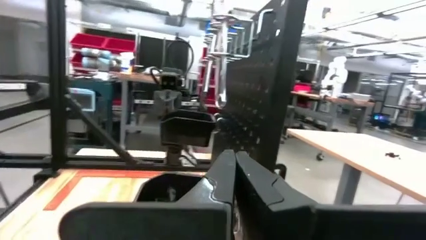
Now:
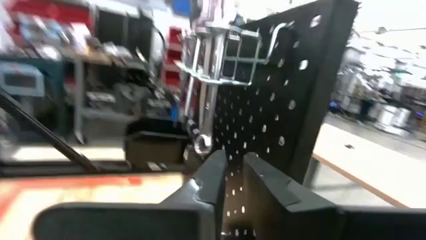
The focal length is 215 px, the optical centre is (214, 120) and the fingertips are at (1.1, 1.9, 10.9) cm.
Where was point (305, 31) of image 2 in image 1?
[278, 9]
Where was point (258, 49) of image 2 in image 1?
[252, 29]
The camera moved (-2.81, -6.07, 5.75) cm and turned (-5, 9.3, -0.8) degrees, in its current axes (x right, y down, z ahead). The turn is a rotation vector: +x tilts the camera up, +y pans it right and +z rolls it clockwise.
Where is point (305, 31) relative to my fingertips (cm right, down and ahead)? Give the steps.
Match in image 1: (278, 9)
Lens distortion: small
Without the rotation = (278, 9) rotated by (5, -9.3, 0.8) degrees = (245, -11)
Parallax in x = 245 - 305 = -60 px
Pixels from centre = 245 - 214 = 31 px
Depth = (focal length · move right - pixels from centre · move ahead) / parallax = (215 · (-2.81) - 31 · 5.75) / (-60) = (-604.15 - 178.25) / (-60) = -782.4 / (-60) = 13.0 cm
Right of the camera = (x - centre x) · depth / focal length = (305 - 214) · 13.0 / 215 = 5.5 cm
Down from the camera = (y - centre y) · depth / focal length = (31 - 120) · 13.0 / 215 = -5.4 cm
From the fingertips = (right, down, depth) - fingertips = (5.5, -5.4, 13.0) - (1.1, 1.9, 10.9) = (4.4, -7.3, 2.1) cm
Between the fingers? no
